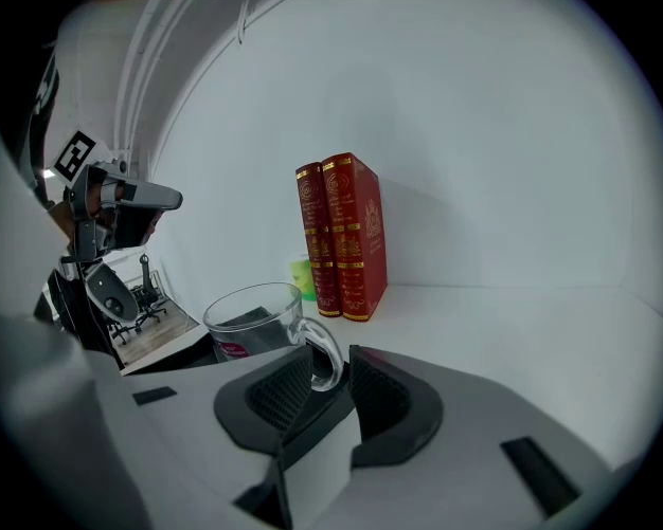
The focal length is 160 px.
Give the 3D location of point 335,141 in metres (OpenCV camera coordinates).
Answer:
(0.010, -0.319, 0.353)

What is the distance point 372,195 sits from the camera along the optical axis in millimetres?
287

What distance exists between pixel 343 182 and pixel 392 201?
182 millimetres

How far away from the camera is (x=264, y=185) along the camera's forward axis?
495mm

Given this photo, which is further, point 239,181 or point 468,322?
point 239,181

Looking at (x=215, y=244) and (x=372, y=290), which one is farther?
(x=215, y=244)

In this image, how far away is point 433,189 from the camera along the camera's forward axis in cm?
29.6

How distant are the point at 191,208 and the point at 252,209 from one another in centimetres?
70.0

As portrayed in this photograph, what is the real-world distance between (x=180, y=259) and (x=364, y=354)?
6.171 feet

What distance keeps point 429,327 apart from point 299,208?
44.0 cm

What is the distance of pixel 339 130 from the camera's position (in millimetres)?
339

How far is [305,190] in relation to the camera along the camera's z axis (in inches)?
9.53

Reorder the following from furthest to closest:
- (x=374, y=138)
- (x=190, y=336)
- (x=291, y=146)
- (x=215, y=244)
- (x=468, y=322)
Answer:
(x=215, y=244) > (x=291, y=146) > (x=374, y=138) > (x=190, y=336) > (x=468, y=322)

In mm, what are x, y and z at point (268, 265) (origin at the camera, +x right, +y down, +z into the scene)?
(-247, 0, 602)

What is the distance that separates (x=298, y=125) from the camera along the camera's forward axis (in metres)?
0.377

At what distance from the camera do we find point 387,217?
36.0 centimetres

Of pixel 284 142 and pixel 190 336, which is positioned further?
pixel 284 142

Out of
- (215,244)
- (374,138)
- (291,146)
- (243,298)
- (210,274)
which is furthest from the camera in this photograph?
(210,274)

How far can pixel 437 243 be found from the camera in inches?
12.77

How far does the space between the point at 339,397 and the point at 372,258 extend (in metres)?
0.220

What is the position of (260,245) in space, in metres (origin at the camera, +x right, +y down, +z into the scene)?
(-0.279, -0.075, 0.591)

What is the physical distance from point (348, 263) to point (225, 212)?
2.279 feet

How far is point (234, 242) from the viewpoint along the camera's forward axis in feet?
2.198
